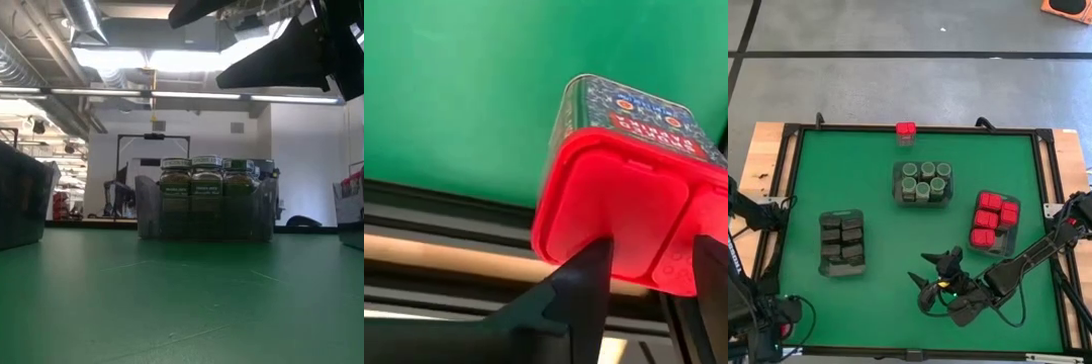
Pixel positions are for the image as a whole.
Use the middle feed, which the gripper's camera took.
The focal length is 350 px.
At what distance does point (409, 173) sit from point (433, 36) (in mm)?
70

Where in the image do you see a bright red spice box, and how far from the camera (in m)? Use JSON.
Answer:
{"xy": [644, 190], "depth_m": 0.090}

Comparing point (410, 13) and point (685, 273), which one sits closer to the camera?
point (685, 273)

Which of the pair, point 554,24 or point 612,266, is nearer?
point 612,266

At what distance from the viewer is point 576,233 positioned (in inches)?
3.83

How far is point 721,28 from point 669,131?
7.4cm

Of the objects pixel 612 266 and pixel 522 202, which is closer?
pixel 612 266

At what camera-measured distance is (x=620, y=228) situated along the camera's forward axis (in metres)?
0.10

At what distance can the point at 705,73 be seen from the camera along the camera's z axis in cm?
15.2

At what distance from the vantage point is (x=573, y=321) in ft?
0.22

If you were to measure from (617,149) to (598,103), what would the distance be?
2.7 cm

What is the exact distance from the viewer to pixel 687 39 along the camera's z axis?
0.15 metres

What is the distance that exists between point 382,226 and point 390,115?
56 mm

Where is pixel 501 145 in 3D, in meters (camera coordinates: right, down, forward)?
(-0.021, -0.018, 0.181)

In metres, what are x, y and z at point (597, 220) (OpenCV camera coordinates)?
(0.014, 0.011, 0.095)

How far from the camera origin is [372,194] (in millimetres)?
195

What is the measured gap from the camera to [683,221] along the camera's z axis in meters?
0.09

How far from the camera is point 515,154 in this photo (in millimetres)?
183
